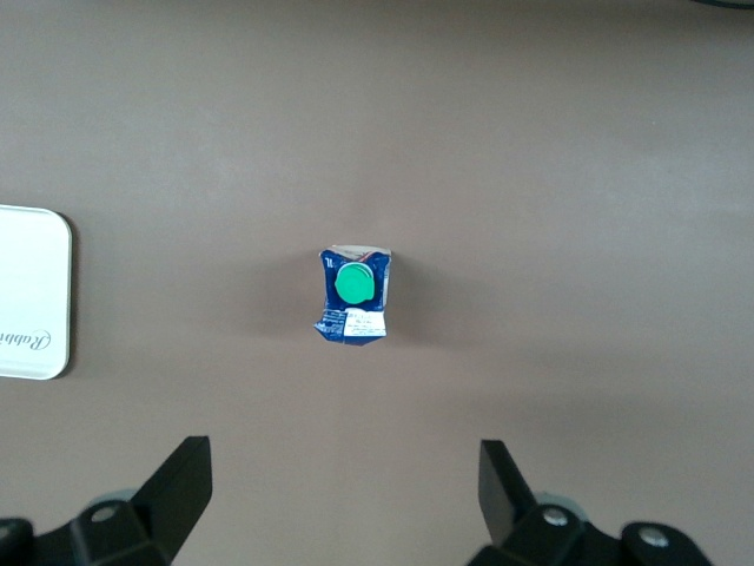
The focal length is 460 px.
<question>teleop here, will the green cap located at (x=355, y=282) fit between the pads at 2 centimeters open? Format: JSON</question>
<answer>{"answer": false}</answer>
